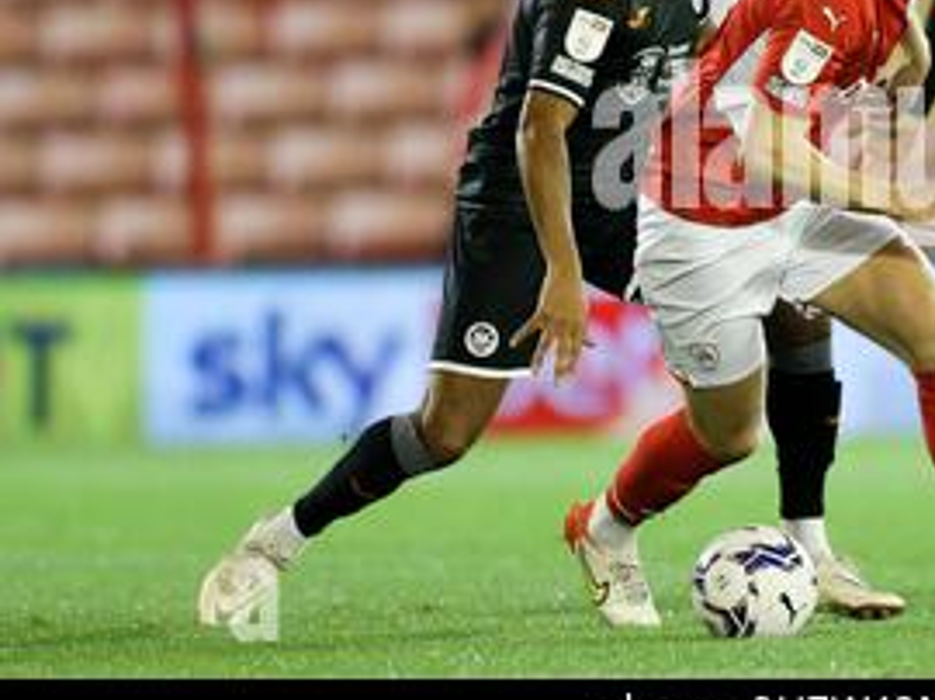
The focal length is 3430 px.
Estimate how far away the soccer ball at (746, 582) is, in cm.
697.7
